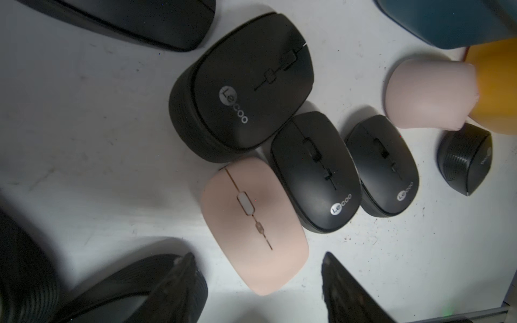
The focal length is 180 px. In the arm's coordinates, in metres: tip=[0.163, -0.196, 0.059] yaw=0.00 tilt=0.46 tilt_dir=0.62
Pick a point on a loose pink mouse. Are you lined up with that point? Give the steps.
Loose pink mouse: at (252, 224)
Going straight down, the gripper lands at: (242, 233)
Gap right in the picture ≈ 0.007 m
Gap up in the picture ≈ 0.005 m
Picture right, in the arm's axes = (cos(yaw), sin(yaw)) = (cos(0.00), sin(0.00)) = (1.000, 0.000)
Picture up, in the arm's axes = (-sin(yaw), cos(yaw)) = (0.000, 1.000)
Move = gap right · picture right + gap up · picture up = 0.007 · (1.000, 0.000) + 0.005 · (0.000, 1.000) = (0.007, 0.005) m
New position = tip + move = (0.163, -0.196) + (0.007, 0.005) = (0.170, -0.191) m
Length of the move = √(0.007² + 0.005²) = 0.009 m
Lined up (within 0.02 m)? 0.009 < 0.02, so yes
